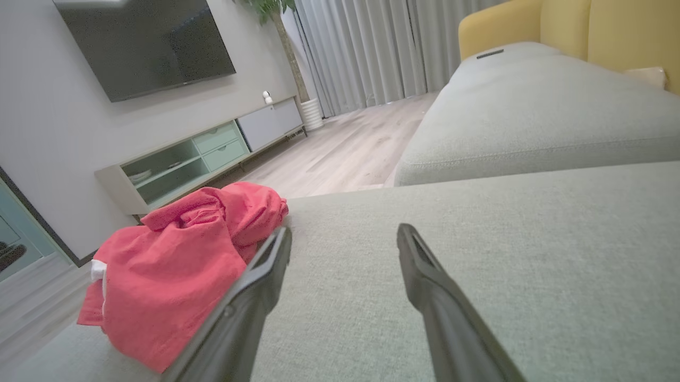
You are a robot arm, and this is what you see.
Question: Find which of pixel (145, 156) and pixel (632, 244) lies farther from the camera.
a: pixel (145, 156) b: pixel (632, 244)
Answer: a

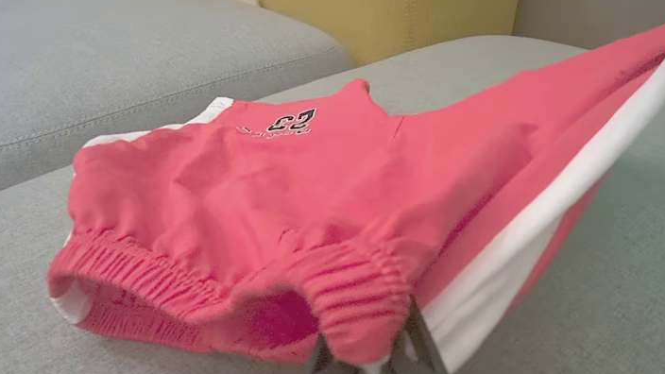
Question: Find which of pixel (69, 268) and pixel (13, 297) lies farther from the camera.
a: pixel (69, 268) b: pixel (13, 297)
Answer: b

